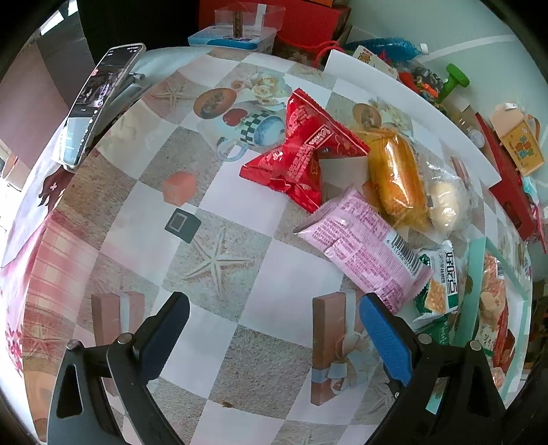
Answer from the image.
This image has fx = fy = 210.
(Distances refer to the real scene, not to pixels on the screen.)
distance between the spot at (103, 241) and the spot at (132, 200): 1.6 in
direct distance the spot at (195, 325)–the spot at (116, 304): 2.6 in
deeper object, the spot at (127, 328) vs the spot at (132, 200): the spot at (132, 200)
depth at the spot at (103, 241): 5.0 in
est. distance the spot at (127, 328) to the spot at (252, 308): 3.9 in
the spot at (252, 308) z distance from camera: 5.5 in
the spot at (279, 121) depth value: 7.3 in
